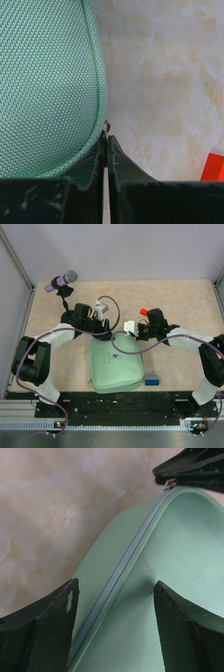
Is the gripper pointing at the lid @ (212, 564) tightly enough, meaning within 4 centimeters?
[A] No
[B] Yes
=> [A] No
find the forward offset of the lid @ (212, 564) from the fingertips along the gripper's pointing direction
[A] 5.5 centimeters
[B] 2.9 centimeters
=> [B] 2.9 centimeters
